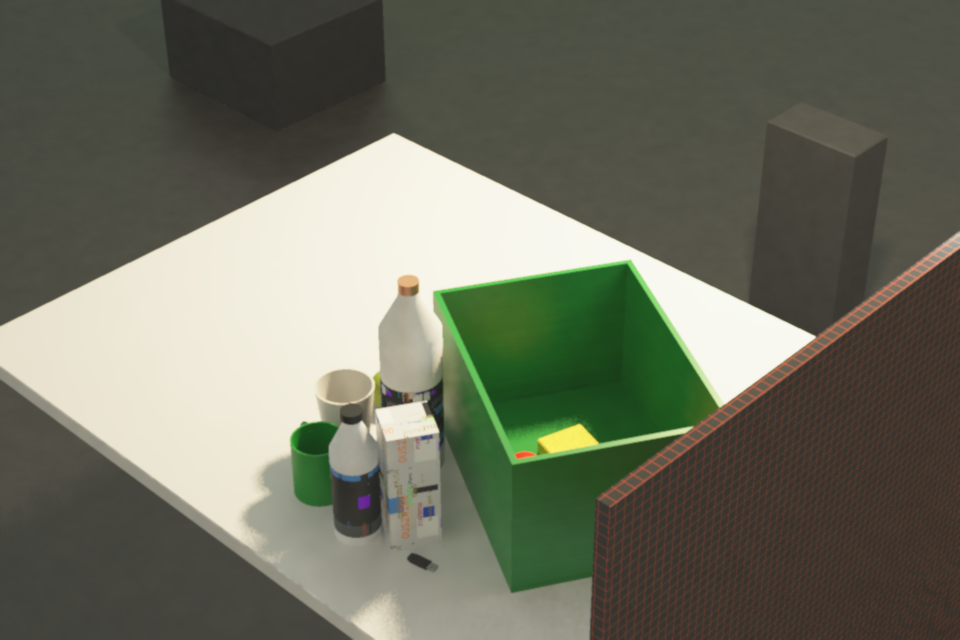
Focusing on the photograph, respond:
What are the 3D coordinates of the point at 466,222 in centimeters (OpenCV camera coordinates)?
(-2.4, -17.1, 301.8)

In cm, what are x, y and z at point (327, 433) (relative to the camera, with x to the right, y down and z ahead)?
(-21.5, 16.0, 242.4)

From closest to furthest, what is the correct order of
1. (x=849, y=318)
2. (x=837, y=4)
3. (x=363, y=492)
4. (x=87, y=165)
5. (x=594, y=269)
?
(x=849, y=318), (x=363, y=492), (x=594, y=269), (x=87, y=165), (x=837, y=4)

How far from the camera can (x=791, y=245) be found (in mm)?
4200

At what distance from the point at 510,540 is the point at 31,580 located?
5.559 ft

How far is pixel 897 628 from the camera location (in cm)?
249.6

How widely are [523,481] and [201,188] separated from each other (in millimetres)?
2905

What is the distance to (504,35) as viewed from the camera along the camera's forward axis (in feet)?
18.62

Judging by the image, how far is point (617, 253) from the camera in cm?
293.4

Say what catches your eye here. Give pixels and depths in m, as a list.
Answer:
- mug (312, 462): 2.360 m
- plug (422, 562): 2.300 m

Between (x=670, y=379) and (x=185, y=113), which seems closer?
(x=670, y=379)

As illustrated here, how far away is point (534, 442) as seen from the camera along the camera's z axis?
8.252 feet

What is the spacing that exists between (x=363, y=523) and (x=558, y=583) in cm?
27.4

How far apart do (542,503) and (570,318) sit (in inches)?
16.73

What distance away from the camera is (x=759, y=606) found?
208.7cm

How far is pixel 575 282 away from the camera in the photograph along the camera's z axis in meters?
2.50

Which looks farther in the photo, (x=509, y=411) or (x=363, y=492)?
(x=509, y=411)

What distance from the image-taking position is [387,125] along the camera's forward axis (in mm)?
5175
